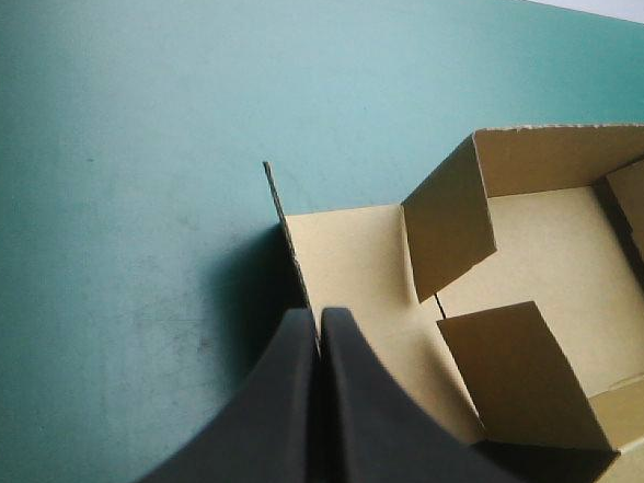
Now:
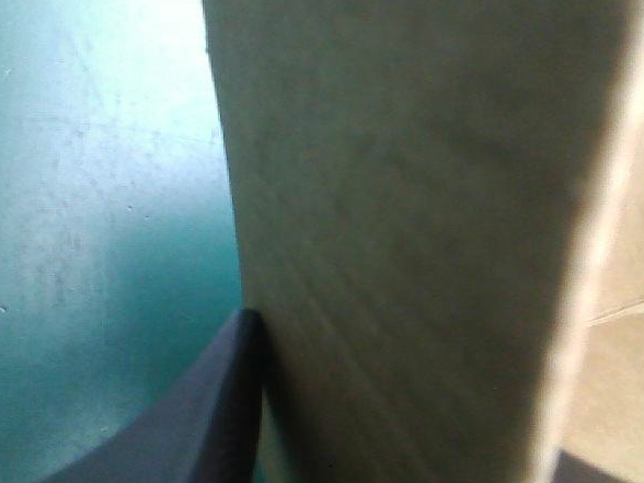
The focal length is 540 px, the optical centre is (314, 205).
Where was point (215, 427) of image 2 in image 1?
on the gripper
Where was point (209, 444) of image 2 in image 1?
on the gripper
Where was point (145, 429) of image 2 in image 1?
on the gripper
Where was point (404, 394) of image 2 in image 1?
on the gripper
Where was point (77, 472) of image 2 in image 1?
on the gripper
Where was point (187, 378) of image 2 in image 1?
on the gripper
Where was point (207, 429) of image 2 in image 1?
on the gripper
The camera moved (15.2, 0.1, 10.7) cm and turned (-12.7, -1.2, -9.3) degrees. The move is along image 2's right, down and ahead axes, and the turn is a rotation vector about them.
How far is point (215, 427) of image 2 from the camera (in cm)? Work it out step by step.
Same point in image 1: it moves with the camera, so can't triangulate
Depth ≈ 7.3 cm
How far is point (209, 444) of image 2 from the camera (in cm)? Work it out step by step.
Same point in image 1: it moves with the camera, so can't triangulate
Depth ≈ 6.9 cm
